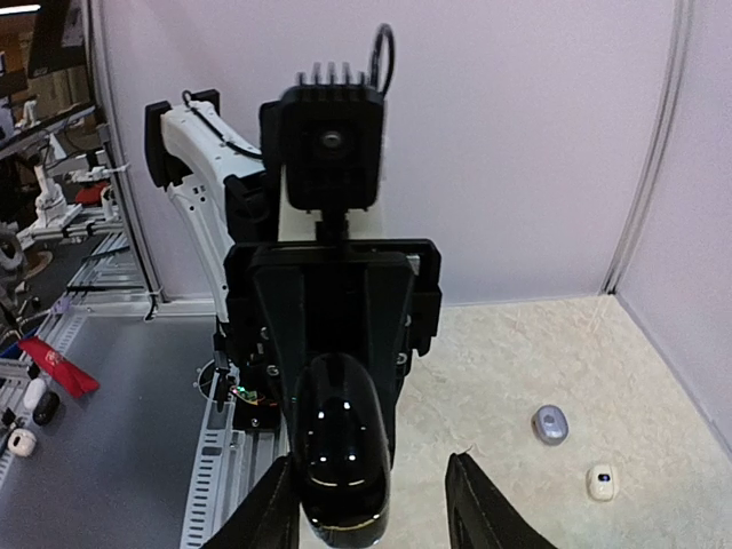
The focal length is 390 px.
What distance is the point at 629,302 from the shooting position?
765mm

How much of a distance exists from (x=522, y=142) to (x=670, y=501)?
0.634 meters

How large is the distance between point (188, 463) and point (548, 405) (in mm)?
527

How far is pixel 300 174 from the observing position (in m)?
0.135

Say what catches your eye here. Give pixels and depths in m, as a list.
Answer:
- white earbud (601, 482): 0.408 m
- silvery-grey earbud (551, 427): 0.488 m

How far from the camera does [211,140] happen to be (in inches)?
13.80

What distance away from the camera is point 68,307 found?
2.301ft

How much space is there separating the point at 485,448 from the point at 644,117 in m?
0.690

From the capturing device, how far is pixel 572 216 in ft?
2.365

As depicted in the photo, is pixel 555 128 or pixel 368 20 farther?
pixel 555 128

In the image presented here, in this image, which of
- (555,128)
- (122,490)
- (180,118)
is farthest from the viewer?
(555,128)

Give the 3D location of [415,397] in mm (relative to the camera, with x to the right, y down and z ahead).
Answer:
(73, 188, 569)

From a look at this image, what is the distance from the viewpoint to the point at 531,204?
696mm

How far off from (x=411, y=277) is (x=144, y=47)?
23.36 inches

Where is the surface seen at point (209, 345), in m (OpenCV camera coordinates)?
(-0.278, 0.128, 0.642)

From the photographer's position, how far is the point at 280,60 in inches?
20.25

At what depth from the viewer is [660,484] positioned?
1.321ft

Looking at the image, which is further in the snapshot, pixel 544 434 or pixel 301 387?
pixel 544 434
